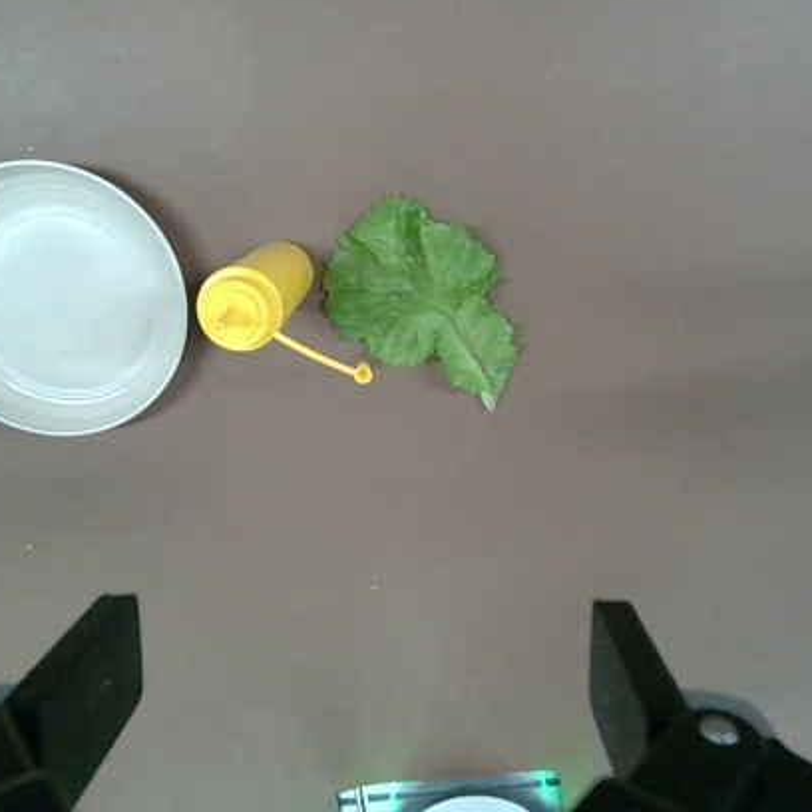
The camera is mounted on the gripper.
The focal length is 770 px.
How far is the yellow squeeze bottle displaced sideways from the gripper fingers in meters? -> left by 0.078 m
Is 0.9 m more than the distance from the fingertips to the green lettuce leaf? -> yes
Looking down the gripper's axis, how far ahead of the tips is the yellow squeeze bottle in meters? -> 0.256 m
